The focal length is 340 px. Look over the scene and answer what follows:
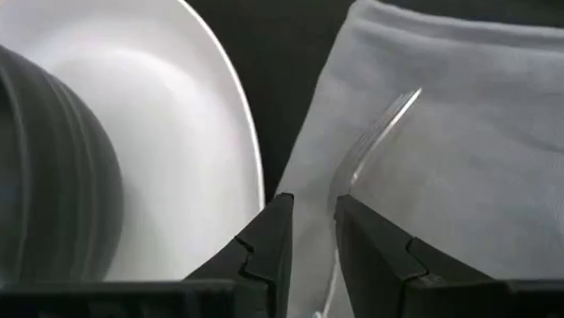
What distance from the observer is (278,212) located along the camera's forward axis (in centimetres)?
8.9

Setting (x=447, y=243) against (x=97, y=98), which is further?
(x=97, y=98)

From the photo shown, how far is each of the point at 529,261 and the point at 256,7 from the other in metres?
0.159

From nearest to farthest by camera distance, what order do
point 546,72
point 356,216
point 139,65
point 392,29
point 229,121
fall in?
point 356,216, point 546,72, point 392,29, point 229,121, point 139,65

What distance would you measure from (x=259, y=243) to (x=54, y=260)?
0.096m

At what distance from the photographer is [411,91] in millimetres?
133

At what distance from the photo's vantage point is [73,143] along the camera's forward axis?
13.5 centimetres

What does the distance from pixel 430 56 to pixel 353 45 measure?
3.0 centimetres

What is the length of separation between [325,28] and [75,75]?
0.159 meters

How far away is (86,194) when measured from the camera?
0.139m

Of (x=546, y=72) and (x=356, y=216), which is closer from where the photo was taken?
(x=356, y=216)

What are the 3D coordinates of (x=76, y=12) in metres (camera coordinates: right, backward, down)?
(-0.122, -0.203, -0.087)

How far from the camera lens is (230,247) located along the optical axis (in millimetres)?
70

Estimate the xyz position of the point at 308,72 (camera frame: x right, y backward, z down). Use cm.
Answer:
(1.2, -16.0, -4.0)

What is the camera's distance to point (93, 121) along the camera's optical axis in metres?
0.156

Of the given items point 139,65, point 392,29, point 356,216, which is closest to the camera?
point 356,216

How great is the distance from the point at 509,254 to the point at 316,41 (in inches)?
4.56

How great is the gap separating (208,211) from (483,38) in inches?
5.40

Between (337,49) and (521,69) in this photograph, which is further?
(337,49)

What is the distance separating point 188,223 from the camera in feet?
0.566

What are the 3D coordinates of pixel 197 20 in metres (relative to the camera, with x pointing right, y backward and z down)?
(-0.038, -0.156, -0.063)

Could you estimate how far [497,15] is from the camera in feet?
0.431

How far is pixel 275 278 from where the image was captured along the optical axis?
0.199ft
